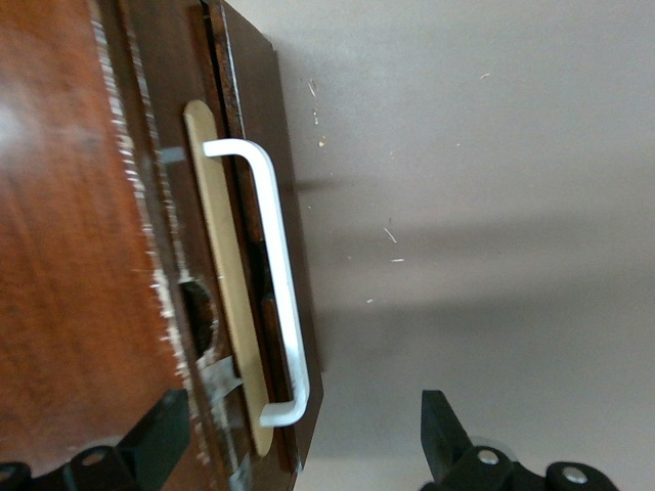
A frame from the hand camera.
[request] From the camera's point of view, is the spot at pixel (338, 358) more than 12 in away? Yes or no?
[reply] Yes
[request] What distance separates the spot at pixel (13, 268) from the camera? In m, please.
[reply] 0.170 m
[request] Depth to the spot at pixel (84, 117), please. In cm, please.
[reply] 14.8 cm
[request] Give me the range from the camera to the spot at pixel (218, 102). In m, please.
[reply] 0.226 m
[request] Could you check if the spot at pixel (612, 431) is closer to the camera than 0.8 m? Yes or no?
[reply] Yes
